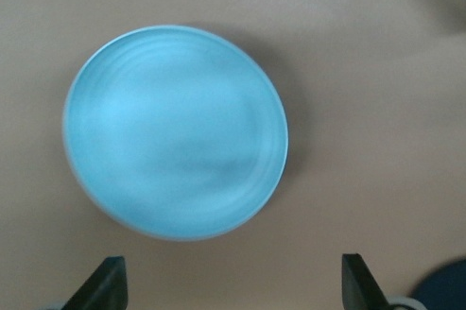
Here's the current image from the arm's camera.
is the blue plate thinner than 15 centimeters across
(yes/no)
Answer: No
